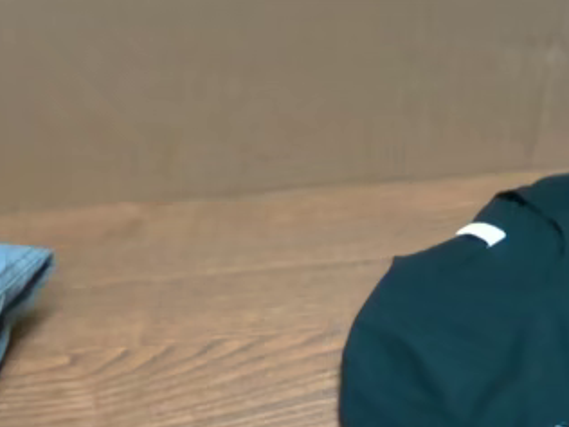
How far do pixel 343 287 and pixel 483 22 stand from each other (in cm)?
30.8

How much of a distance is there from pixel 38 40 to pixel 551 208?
490 millimetres

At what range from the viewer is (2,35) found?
0.52m

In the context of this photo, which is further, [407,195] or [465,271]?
[407,195]

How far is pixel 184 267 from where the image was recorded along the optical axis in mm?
490

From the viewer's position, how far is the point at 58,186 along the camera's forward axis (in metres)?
0.59

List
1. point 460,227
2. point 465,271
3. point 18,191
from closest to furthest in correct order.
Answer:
1. point 465,271
2. point 460,227
3. point 18,191

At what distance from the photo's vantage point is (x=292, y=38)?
558 millimetres

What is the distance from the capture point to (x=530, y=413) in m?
0.33

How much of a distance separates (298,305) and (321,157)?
224 mm

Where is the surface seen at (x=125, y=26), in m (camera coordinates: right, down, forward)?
(-0.144, -0.168, 0.530)

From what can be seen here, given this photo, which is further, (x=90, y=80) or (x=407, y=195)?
(x=407, y=195)

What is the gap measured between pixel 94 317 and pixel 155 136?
0.717ft

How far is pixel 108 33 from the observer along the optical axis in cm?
53.1

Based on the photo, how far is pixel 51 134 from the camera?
1.855ft

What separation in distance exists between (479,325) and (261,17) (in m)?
0.33

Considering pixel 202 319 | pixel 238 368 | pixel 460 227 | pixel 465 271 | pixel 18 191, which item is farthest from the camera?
pixel 18 191

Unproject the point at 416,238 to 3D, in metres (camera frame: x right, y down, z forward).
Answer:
(0.117, 0.023, 0.525)

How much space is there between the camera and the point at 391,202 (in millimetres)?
593

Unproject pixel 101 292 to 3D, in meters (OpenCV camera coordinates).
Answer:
(-0.145, 0.063, 0.458)

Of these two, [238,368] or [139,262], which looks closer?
[238,368]

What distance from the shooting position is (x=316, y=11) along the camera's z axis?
1.804 feet

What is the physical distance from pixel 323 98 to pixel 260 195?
0.391ft
